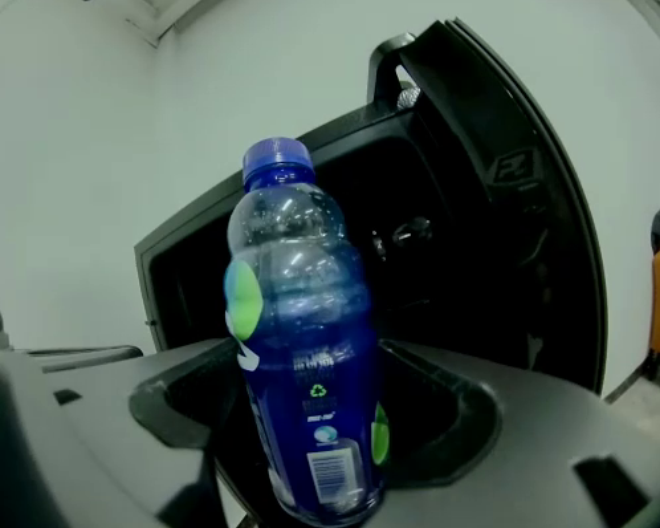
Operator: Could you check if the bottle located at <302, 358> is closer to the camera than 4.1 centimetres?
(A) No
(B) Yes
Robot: A
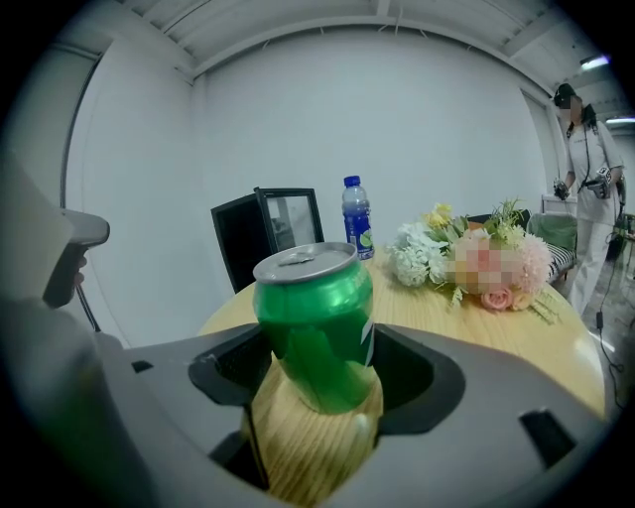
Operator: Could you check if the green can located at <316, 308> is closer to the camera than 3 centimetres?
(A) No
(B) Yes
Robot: A
